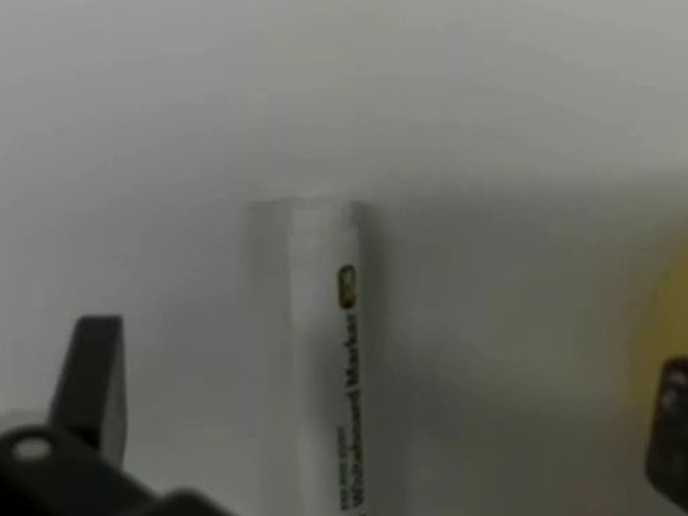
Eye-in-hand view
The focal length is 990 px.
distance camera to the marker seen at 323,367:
208 mm
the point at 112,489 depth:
106 mm
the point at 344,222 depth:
206 mm
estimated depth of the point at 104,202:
208 mm
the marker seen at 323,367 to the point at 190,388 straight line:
34 mm
